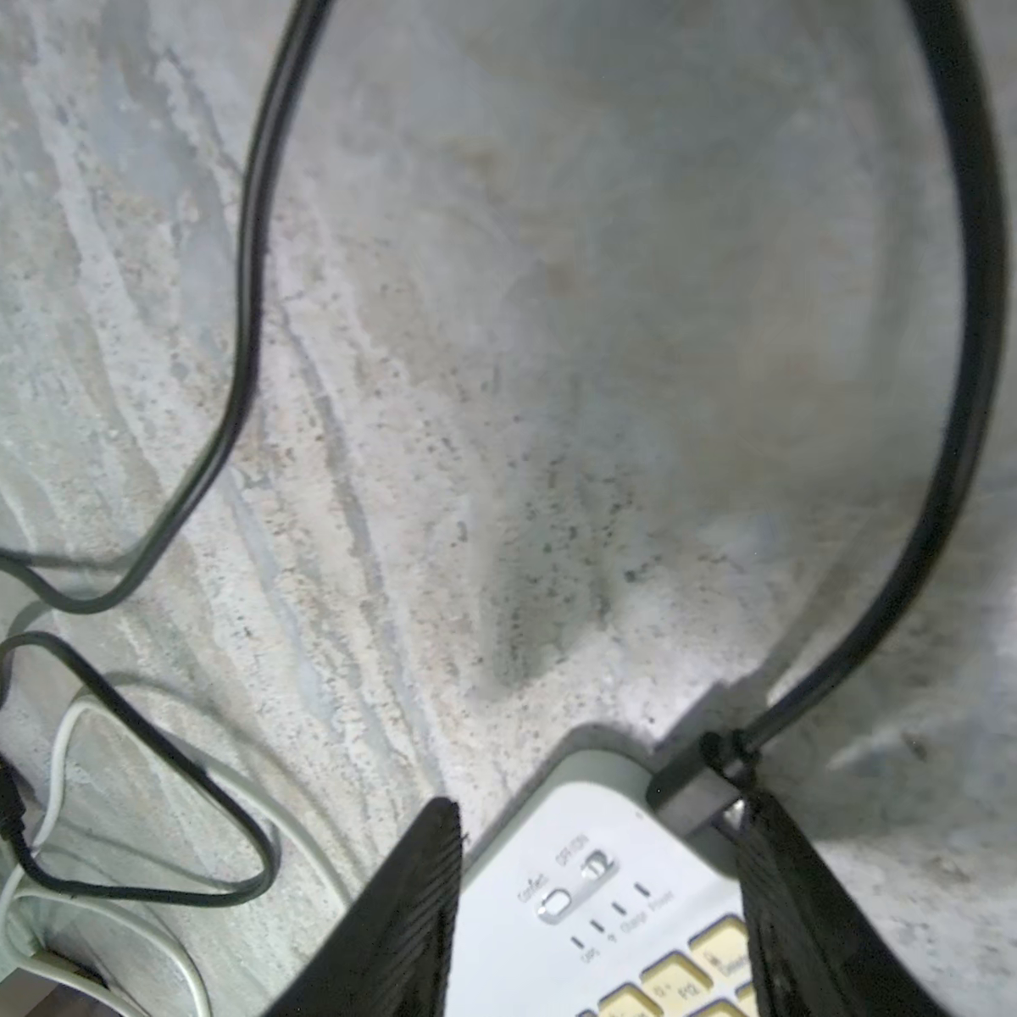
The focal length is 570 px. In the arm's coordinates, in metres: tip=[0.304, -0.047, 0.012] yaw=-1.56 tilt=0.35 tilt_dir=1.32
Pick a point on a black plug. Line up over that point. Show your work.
Black plug: at (689, 791)
Where the gripper would land: (602, 801)
Offset right in the image: about 0.014 m
Offset up in the image: about 0.008 m
Image right, in the arm's axes = (cos(yaw), sin(yaw)) = (cos(-1.56), sin(-1.56)) = (0.011, -1.000)
Image up, in the arm's axes = (-sin(yaw), cos(yaw)) = (1.000, 0.011)
Move = offset right * image right + offset up * image up = 0.014 * (0.011, -1.000) + 0.008 * (1.000, 0.011) = (0.008, -0.014) m
Target = tip + move = (0.304, -0.047) + (0.008, -0.014) = (0.312, -0.061) m
Length of the move = sqrt(0.008^2 + (-0.014)^2) = 0.016 m
Lined up already (within 0.02 m)? 0.016 < 0.02, so yes
